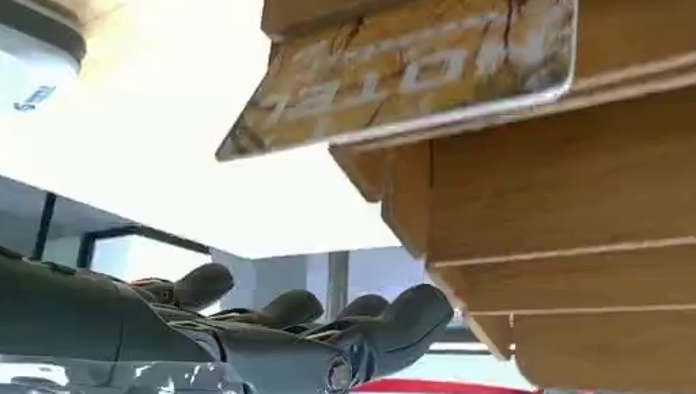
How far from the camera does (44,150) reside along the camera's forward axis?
15.70 inches

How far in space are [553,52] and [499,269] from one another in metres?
0.118

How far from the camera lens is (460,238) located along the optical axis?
6.53 inches

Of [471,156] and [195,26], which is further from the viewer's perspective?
[195,26]

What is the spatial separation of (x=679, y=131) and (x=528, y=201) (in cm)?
3.8

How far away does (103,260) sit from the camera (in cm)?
363.1

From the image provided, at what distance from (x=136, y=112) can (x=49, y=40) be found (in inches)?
3.96

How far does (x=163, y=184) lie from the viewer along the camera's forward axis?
0.455 metres

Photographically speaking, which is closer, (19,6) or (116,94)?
(19,6)

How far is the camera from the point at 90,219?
3.403 m

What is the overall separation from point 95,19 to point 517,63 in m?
0.229

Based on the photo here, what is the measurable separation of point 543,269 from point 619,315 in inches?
1.24

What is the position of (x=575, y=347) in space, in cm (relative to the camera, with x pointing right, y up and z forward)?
(7.0, -4.6, 18.9)

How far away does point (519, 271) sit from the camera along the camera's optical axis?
178mm

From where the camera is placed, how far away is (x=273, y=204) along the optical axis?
0.491m

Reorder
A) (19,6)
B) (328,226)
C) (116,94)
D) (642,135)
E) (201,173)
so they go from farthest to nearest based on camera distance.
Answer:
(328,226)
(201,173)
(116,94)
(19,6)
(642,135)

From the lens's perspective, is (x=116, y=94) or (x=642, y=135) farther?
(x=116, y=94)

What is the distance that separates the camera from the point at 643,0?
108 mm

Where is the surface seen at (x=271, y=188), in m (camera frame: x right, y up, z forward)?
(-0.060, 0.007, 0.449)

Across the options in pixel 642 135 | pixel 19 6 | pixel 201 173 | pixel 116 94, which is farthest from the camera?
pixel 201 173

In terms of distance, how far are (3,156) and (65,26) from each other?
22.3 cm

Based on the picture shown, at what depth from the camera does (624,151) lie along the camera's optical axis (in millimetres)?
150

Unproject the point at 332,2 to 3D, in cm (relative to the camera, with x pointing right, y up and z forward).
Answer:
(-0.3, 3.7, 11.0)
